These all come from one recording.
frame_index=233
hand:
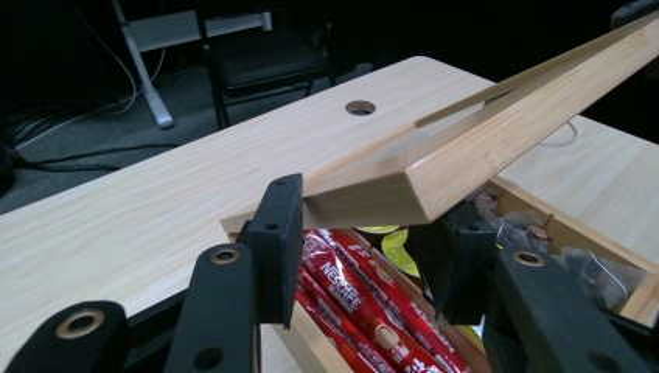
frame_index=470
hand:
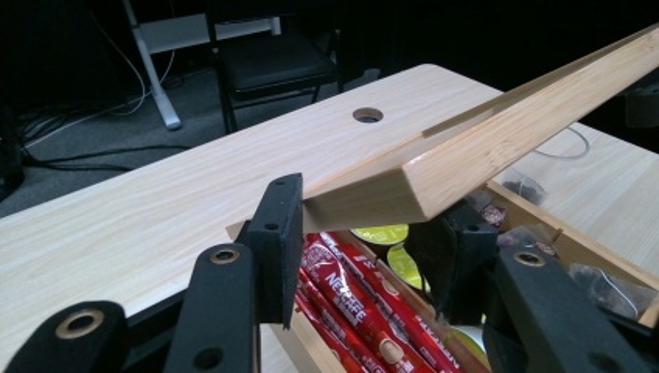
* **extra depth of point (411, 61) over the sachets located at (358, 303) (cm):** 128.2
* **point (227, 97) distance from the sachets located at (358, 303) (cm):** 109.9
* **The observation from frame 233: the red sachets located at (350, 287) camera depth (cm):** 22.1
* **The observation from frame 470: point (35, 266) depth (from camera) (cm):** 33.5
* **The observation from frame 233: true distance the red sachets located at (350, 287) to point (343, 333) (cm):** 2.9
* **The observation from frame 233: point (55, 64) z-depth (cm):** 142.3
